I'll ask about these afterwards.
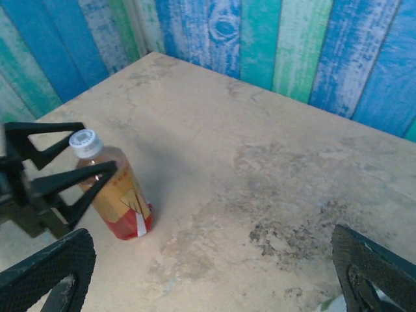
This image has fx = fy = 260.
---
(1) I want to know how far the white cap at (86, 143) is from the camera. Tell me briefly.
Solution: Approximately 27.2 centimeters.
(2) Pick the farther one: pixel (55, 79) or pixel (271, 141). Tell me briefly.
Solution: The more distant is pixel (55, 79).
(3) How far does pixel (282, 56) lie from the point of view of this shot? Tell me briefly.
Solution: Looks like 54.9 centimeters.
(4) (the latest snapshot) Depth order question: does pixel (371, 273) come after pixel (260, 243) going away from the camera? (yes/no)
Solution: No.
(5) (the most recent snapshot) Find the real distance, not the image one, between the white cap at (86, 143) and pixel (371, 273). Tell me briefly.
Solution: About 27.2 centimeters, straight-line.
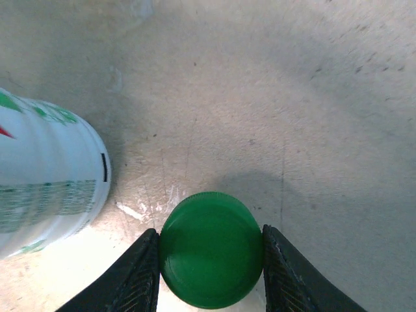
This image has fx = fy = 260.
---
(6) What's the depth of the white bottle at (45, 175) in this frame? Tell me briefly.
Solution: Looks like 8.1 centimeters.
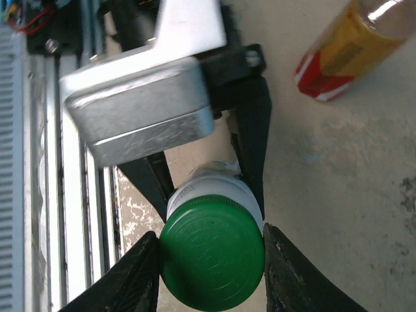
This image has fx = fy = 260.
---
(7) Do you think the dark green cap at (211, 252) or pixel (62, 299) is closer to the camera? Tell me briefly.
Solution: It looks like the dark green cap at (211, 252) is nearer.
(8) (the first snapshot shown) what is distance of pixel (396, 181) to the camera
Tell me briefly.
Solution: Pixel (396, 181) sits about 40.6 centimeters away.
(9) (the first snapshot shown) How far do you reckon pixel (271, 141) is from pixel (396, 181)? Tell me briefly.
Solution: Roughly 21.2 centimeters in a straight line.
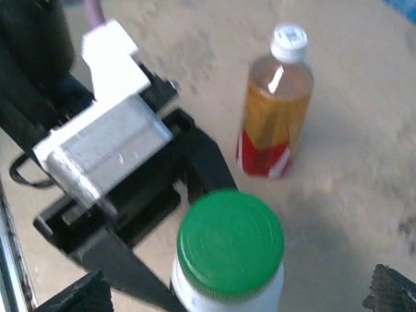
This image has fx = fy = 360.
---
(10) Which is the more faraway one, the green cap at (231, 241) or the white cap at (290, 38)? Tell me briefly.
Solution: That's the white cap.
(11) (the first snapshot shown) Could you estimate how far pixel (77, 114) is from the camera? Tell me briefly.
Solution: I'd estimate 62.2 centimeters.
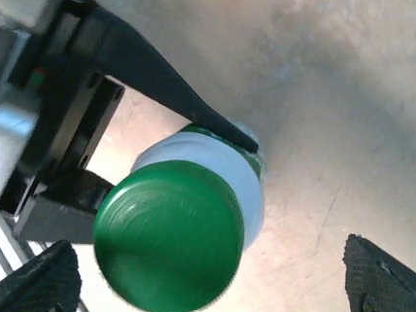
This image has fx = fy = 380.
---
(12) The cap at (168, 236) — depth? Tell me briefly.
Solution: 9.6 centimeters, roughly.
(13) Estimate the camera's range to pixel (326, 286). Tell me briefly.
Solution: Approximately 30.5 centimeters.
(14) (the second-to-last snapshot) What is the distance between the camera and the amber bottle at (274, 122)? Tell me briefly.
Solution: Depth: 35.7 centimeters.
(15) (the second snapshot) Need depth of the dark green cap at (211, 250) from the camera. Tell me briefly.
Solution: I'd say 9.0 centimeters.
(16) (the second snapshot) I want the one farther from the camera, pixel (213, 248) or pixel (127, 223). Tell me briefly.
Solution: The more distant is pixel (127, 223).
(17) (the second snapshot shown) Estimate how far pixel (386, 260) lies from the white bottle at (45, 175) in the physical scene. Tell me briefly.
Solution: Close to 15.3 centimeters.
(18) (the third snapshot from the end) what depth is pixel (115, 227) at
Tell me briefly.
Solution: It's 31.8 centimeters away.
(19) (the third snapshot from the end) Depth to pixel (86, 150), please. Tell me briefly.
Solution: Maybe 33.1 centimeters.
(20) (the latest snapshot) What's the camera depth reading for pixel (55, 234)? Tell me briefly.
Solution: Around 15.2 centimeters.
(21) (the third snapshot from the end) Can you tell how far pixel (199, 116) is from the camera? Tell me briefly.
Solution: 7.5 centimeters or so.
